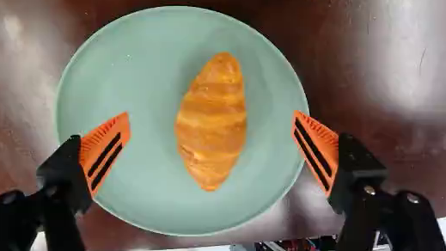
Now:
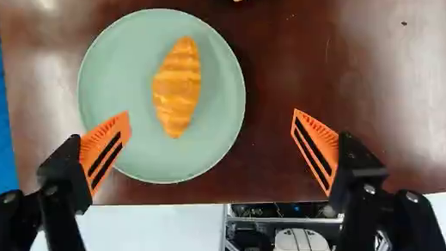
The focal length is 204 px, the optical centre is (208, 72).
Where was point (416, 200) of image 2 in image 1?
on the gripper
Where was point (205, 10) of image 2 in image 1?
[248, 4]
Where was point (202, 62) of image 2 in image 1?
[247, 91]
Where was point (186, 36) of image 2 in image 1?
[224, 53]
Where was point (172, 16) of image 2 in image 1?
[197, 19]
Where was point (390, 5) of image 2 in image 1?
out of view
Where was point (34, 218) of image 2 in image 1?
on the gripper
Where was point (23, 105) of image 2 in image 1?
out of view
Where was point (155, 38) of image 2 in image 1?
[170, 53]
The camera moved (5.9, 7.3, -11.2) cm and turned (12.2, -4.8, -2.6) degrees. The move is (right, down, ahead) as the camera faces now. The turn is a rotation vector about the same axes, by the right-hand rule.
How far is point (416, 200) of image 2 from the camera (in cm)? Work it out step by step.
Same point in image 1: it moves with the camera, so can't triangulate
Depth ≈ 9.4 cm
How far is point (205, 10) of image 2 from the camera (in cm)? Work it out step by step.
Same point in image 1: (248, 4)
Lens distortion: small
Without the rotation = (248, 4) rotated by (-12.2, 4.8, 2.6) degrees = (266, 51)
Disparity in x = 266 - 205 = 61 px
Pixels from centre = 266 - 208 = 58 px
Depth = (focal length * move right - pixels from centre * move ahead) / disparity = (204 * 5.9 - 58 * (-11.2)) / 61 = (1203.6 - (-649.6)) / 61 = 1853.2 / 61 = 30.4 cm
